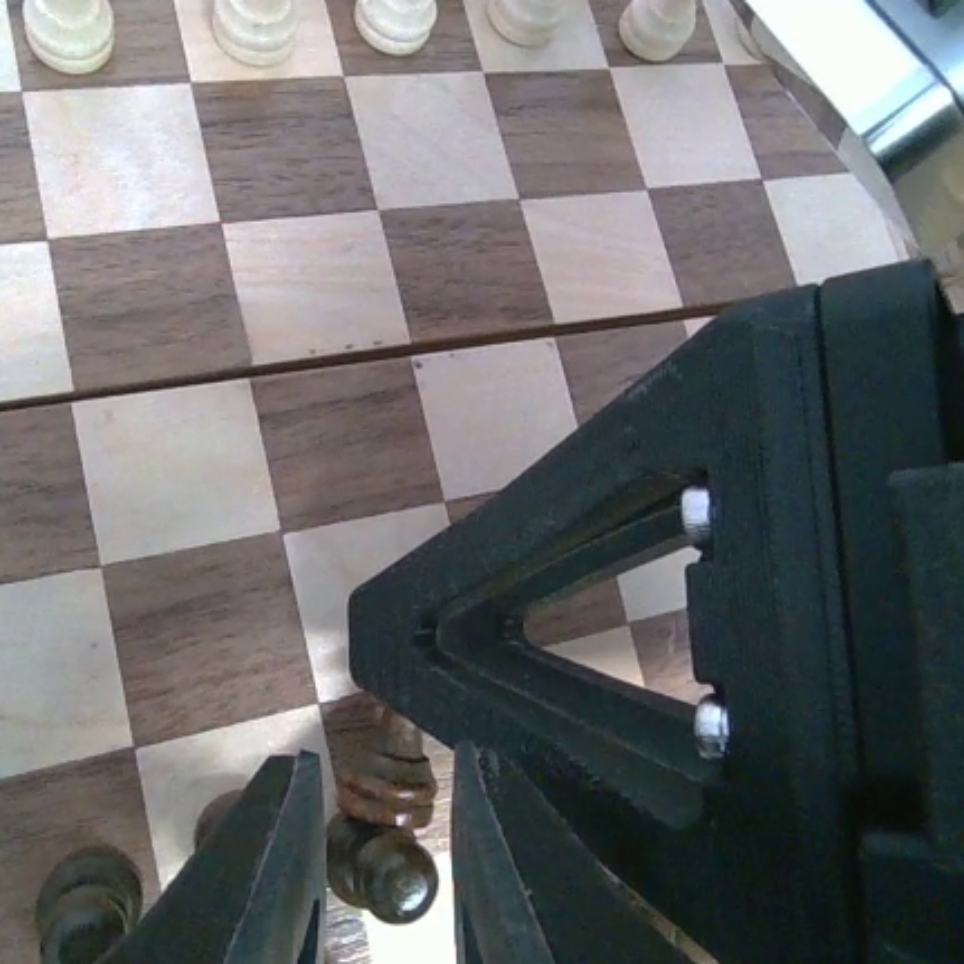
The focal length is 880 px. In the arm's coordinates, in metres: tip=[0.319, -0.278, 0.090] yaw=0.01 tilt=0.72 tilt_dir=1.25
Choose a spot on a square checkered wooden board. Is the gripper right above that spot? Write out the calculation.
Square checkered wooden board: pixel (65, 381)
Spot straight below the gripper: (303, 766)
Gap right in the picture ≈ -0.042 m
Gap up in the picture ≈ 0.064 m
Picture right, in the arm's axes = (cos(yaw), sin(yaw)) = (cos(0.01), sin(0.01)) = (1.000, 0.010)
Picture up, in the arm's axes = (-sin(yaw), cos(yaw)) = (-0.010, 1.000)
Move = gap right × picture right + gap up × picture up = -0.042 × (1.000, 0.010) + 0.064 × (-0.010, 1.000) = (-0.043, 0.064) m
Target = tip + move = (0.319, -0.278) + (-0.043, 0.064) = (0.276, -0.214) m
Distance to move = √((-0.043)² + 0.064²) = 0.077 m
Lined up (within 0.02 m)? 0.077 ≥ 0.02, so no
